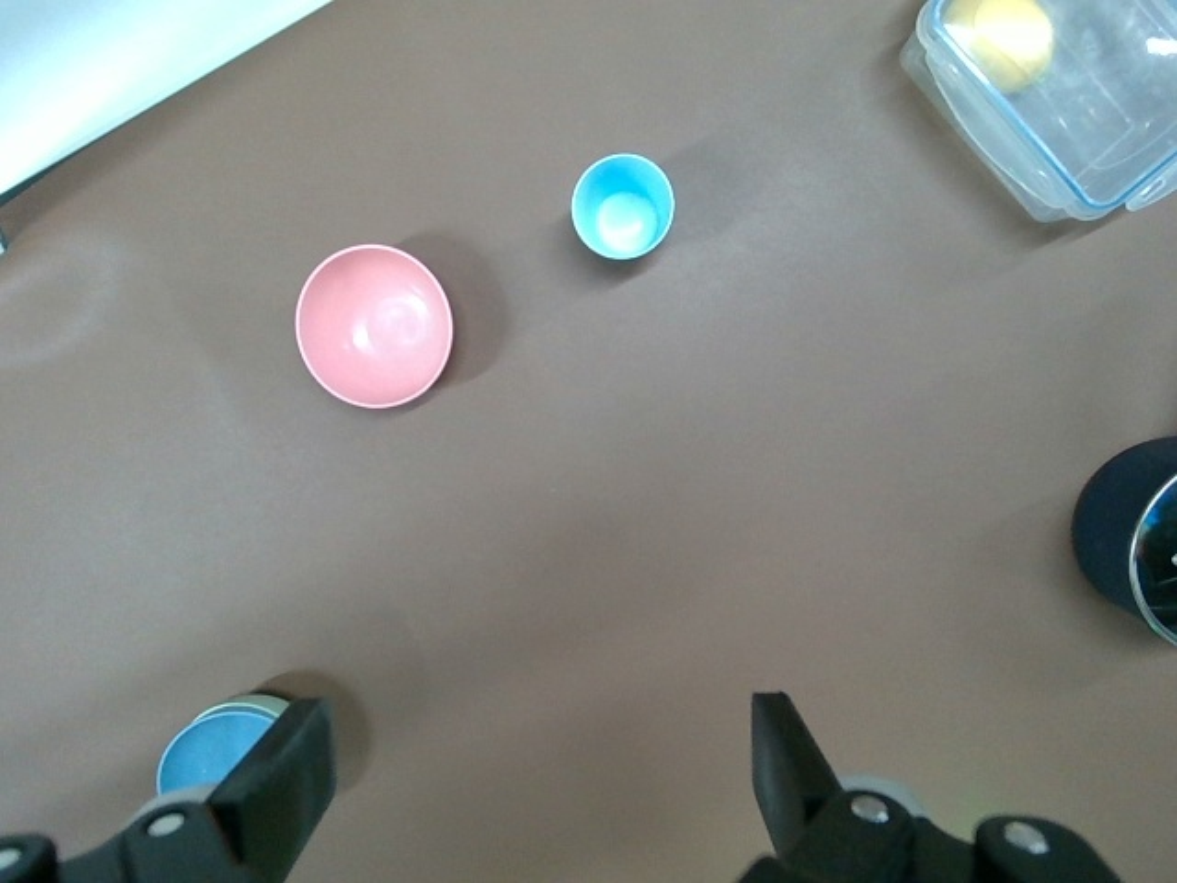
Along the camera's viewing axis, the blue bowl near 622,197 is sixty-one centimetres out.
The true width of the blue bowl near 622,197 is eight centimetres.
